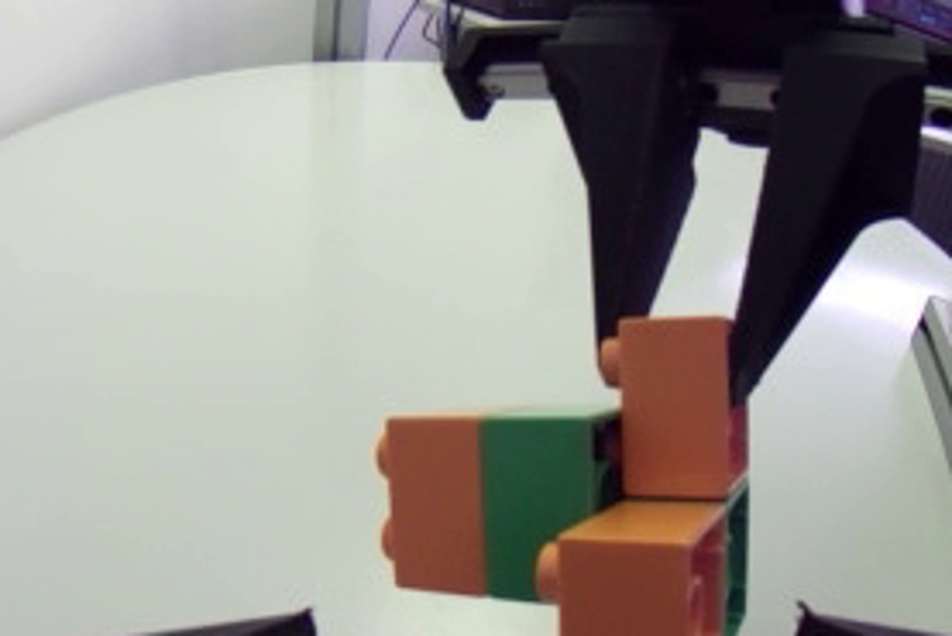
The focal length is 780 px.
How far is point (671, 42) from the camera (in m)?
0.161
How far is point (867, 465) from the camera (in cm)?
39.0
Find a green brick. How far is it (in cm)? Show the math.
Location: (544, 448)
Edge pixels: (482, 505), (613, 505)
Size in the image = 613 - 482 = 131 px
Real size ≈ 2.3 cm
Distance from the camera = focal length · real size / size in the image = 780 · 2.3 / 131 = 13.7 cm
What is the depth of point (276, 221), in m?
0.519
